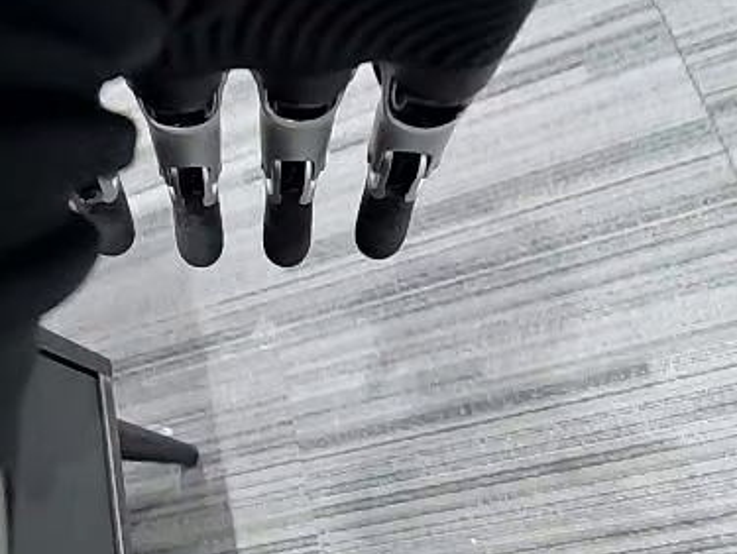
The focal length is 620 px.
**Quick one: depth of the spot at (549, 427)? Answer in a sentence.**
From the lens, the spot at (549, 427) is about 61.9 cm away.

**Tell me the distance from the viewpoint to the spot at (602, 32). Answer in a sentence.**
The spot at (602, 32) appears at a camera distance of 76.7 cm.

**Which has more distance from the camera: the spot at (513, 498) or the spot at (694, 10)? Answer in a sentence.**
As for the spot at (694, 10) and the spot at (513, 498), the farther away is the spot at (694, 10).

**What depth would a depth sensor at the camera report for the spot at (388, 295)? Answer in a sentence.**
The spot at (388, 295) appears at a camera distance of 68.1 cm.

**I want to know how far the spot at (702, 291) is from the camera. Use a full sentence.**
The distance from the camera to the spot at (702, 291) comes out to 65.7 cm.

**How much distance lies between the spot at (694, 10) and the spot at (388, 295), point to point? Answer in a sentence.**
As the crow flies, the spot at (694, 10) to the spot at (388, 295) is 42.1 cm.

